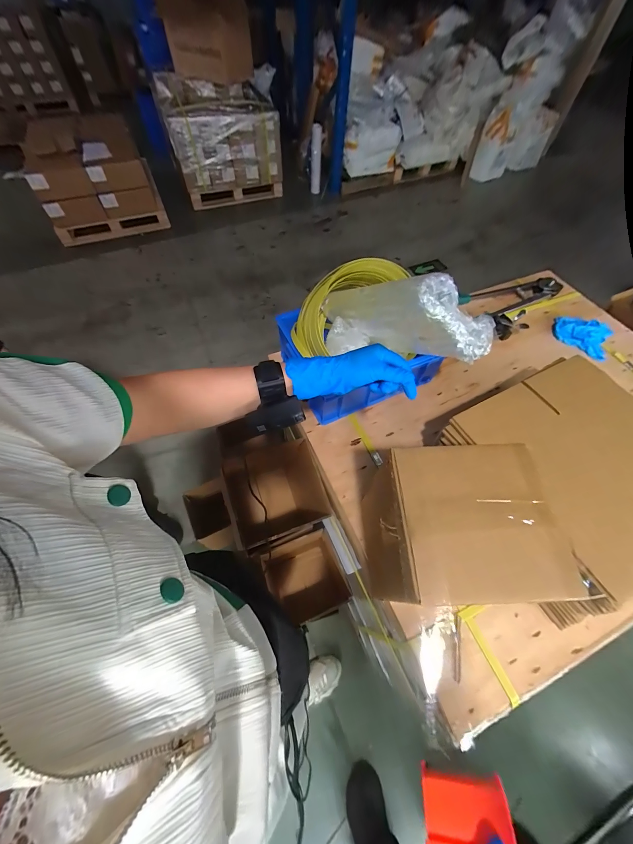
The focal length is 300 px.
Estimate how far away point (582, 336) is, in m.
0.871
